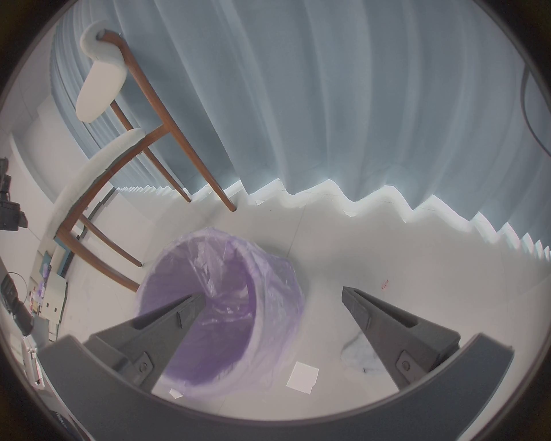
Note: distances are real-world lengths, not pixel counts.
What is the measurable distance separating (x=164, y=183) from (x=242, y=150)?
30.79 inches

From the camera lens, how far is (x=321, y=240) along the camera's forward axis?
42.6cm

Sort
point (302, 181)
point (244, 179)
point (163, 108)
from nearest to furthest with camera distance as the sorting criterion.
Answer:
point (163, 108)
point (302, 181)
point (244, 179)

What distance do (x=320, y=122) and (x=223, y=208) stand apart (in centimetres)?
50.5

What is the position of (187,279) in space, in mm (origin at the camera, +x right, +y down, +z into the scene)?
(-148, 99, 218)

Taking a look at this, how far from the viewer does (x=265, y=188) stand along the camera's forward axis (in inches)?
24.60

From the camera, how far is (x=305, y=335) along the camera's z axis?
284 mm

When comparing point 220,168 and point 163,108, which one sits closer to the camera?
point 163,108

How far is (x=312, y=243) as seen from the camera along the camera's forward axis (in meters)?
0.427

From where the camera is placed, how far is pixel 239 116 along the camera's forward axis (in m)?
0.381

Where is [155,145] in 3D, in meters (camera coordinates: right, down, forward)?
(-0.532, -0.334, 0.505)

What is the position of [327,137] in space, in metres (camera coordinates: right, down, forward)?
(0.154, -0.243, 0.386)

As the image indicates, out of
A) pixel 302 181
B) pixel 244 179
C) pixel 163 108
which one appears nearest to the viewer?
pixel 163 108

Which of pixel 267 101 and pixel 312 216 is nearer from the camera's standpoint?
pixel 267 101

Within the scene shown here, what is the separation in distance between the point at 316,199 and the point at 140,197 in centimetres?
157.8

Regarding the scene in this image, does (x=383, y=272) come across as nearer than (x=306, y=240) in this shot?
Yes

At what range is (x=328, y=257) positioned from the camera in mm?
388

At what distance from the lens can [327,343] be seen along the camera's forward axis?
260 mm

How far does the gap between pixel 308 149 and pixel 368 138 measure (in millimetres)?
178

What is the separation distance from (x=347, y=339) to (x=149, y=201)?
1.443 m

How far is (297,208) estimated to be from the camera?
522 mm

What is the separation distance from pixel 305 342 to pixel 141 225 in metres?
1.128

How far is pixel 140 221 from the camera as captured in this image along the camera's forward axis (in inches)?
32.51
